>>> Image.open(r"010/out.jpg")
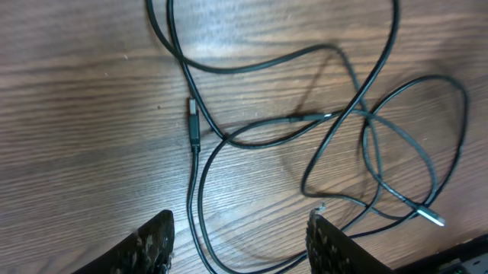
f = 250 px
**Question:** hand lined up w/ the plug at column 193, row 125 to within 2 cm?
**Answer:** No

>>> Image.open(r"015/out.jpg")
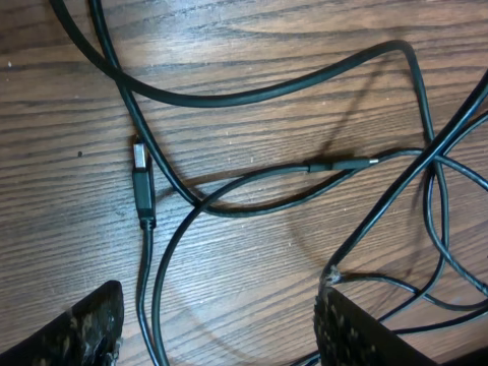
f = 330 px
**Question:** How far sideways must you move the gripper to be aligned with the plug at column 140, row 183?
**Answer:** Approximately 4.0 cm left.

